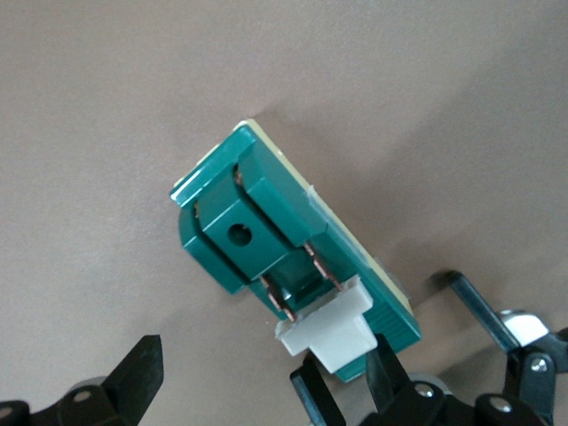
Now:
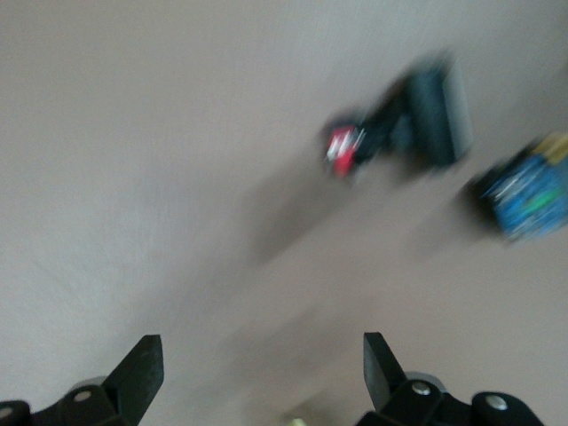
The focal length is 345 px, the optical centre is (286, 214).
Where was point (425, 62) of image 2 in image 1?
out of view
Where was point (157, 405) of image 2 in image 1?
[38, 123]
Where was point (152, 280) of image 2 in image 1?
out of view
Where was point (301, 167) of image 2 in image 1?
out of view
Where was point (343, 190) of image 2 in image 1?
out of view
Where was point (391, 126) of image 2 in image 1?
out of view
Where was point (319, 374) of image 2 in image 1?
[275, 22]
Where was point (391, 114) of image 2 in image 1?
out of view
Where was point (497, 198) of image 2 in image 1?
out of view
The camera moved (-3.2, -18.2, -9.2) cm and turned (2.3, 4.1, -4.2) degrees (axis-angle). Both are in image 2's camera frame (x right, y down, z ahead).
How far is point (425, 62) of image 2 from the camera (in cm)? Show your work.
Same point in image 1: out of view, so can't triangulate
Depth ≈ 17.7 cm
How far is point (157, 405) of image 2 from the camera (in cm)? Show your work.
Same point in image 1: (38, 123)
Lens distortion: small
Corrected for the turn = (38, 123) rotated by (-2.3, -4.1, 4.2) degrees = (9, 113)
Parallax in y = 113 − 405 = -292 px
Pixels from centre = 113 − 214 = -101 px
Depth = (focal length × move down − pixels from centre × move ahead) / parallax = (345 × (-18.2) − (-101) × (-9.2)) / (-292) = (-6279 − 929.2) / (-292) = -7208.2 / (-292) = 24.7 cm
